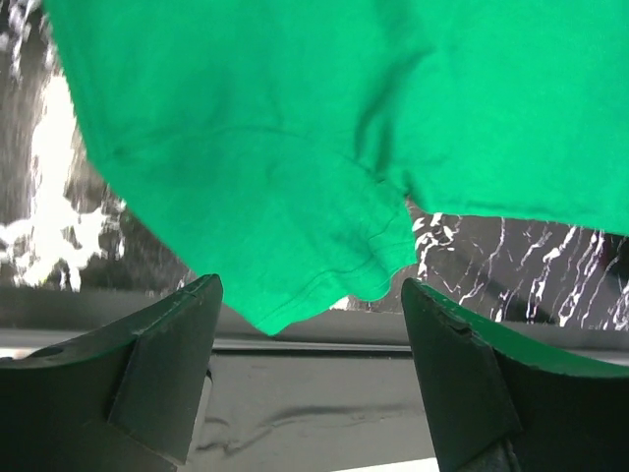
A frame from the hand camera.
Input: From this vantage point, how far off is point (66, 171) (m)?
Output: approx. 0.206 m
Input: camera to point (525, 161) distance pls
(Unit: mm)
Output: approx. 323 mm
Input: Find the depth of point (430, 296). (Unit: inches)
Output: approx. 5.0 in
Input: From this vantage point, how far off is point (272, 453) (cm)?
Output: approx. 31.7 cm
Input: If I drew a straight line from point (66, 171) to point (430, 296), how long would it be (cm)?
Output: approx. 19.9 cm
